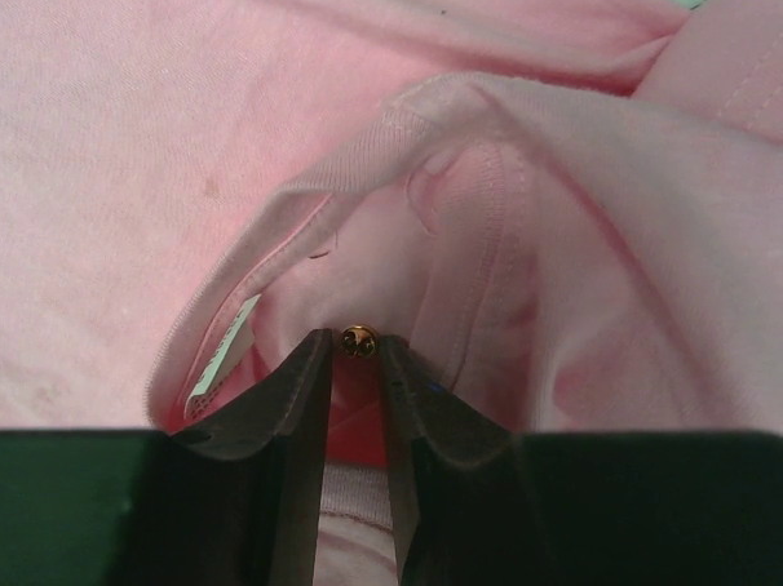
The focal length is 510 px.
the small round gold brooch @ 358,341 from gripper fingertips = 0.7 cm.
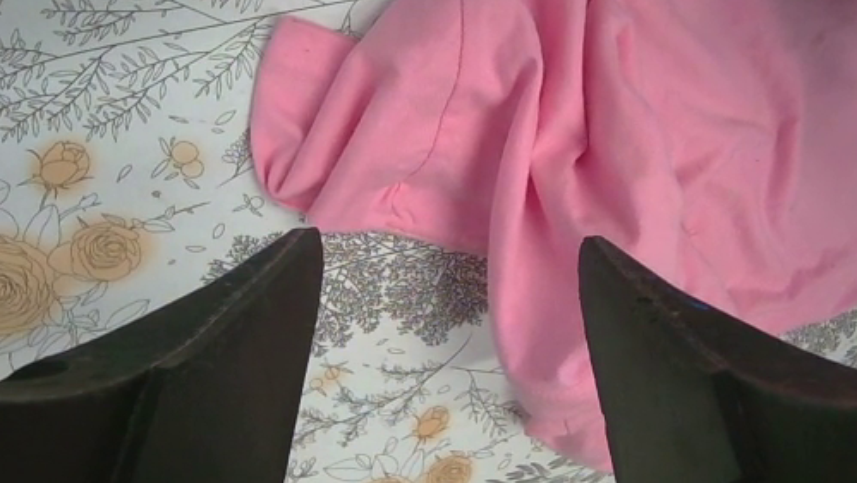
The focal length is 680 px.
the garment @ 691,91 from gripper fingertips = 25.0 cm.
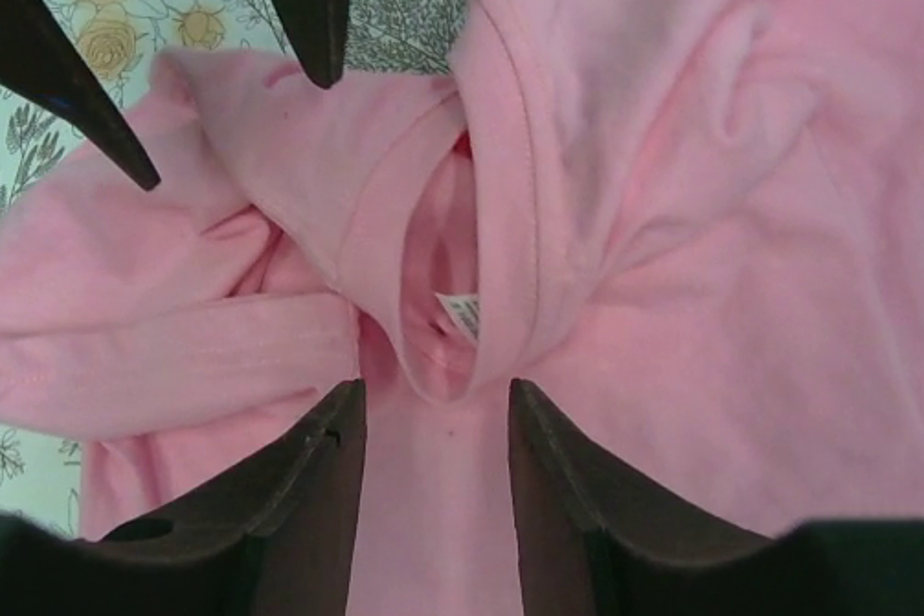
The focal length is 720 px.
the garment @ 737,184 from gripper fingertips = 10.3 cm.
